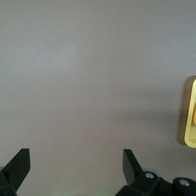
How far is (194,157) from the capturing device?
0.627 m

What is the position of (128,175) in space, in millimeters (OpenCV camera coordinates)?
(25, 65, 134)

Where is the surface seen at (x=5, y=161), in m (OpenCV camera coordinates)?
(-0.412, 0.283, 0.672)

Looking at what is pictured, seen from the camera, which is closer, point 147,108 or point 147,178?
point 147,178

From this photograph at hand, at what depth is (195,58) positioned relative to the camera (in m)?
0.571

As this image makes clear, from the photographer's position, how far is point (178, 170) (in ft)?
2.093

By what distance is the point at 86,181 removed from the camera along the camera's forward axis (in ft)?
2.186

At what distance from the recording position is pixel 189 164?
632mm

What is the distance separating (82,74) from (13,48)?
11.29 inches

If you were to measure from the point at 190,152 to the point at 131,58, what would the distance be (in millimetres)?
422

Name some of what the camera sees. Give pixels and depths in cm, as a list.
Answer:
- tray (189, 123): 59.1 cm

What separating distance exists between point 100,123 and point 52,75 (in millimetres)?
267

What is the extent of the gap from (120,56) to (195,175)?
0.543 m

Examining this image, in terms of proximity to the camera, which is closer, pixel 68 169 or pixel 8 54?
pixel 8 54

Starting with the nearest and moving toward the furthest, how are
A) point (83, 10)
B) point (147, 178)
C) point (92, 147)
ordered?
point (147, 178)
point (83, 10)
point (92, 147)

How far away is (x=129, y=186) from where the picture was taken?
3.53 inches

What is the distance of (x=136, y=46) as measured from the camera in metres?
0.573

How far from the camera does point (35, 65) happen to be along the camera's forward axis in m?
0.599
